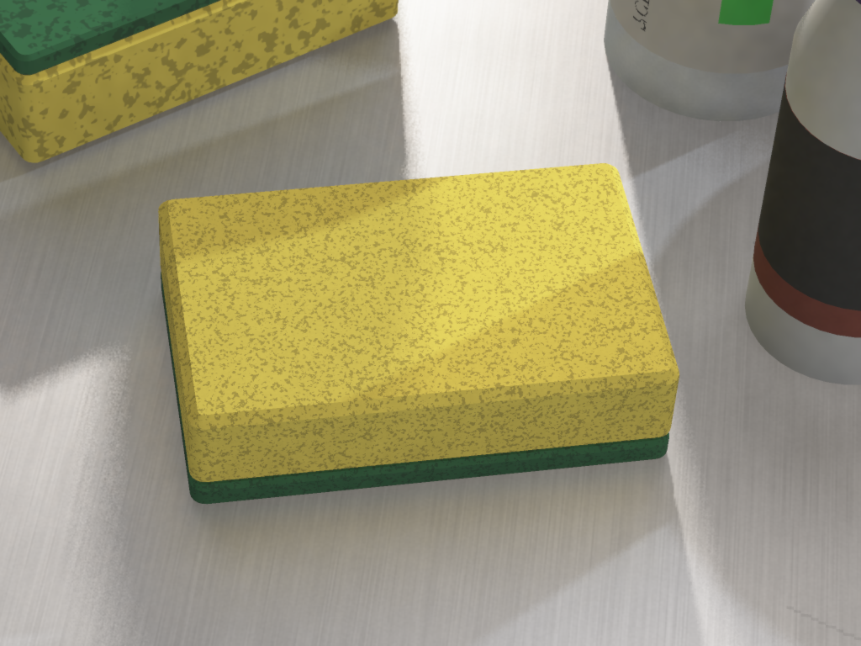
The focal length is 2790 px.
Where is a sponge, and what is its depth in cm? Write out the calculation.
Pixel: (412, 332)
Edge pixels: (171, 353), (659, 304)
Span in the image = √((659 − 171)² + (353 − 304)²) = 490 px
Actual span ≈ 10.1 cm
Distance = focal length × actual span ÷ span in the image = 2790 × 10.1 ÷ 490 = 57.5 cm
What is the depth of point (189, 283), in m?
0.574
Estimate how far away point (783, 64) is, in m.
0.644
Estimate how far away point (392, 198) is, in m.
0.593
